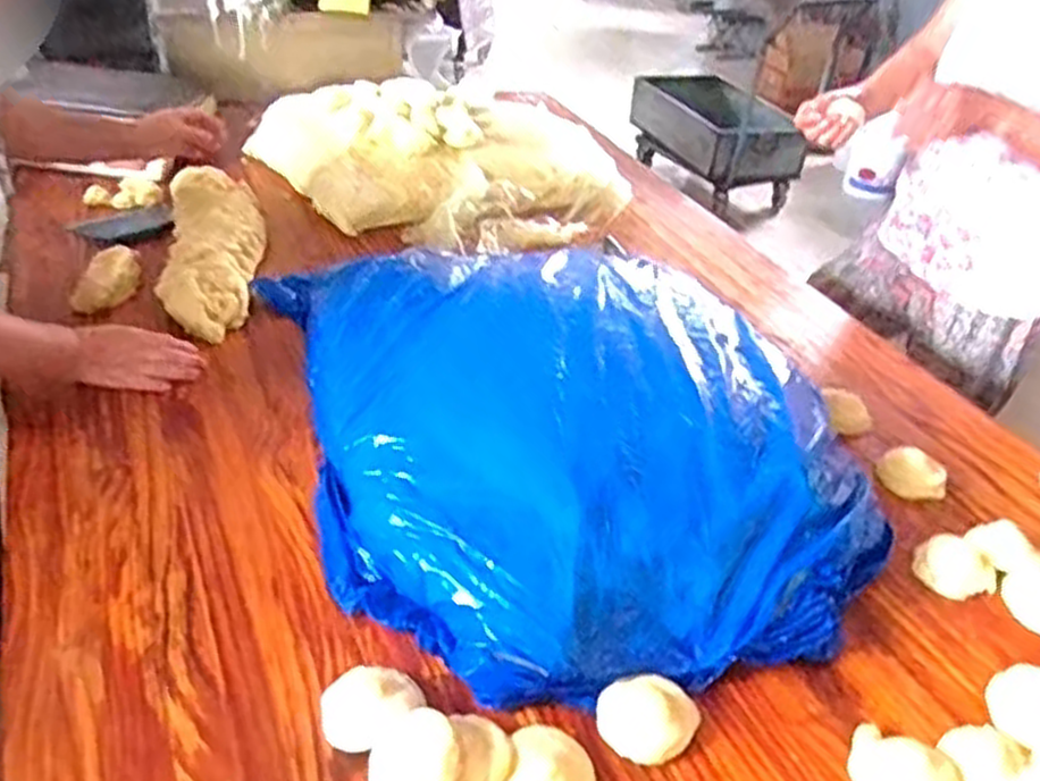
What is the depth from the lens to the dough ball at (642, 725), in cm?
77.8
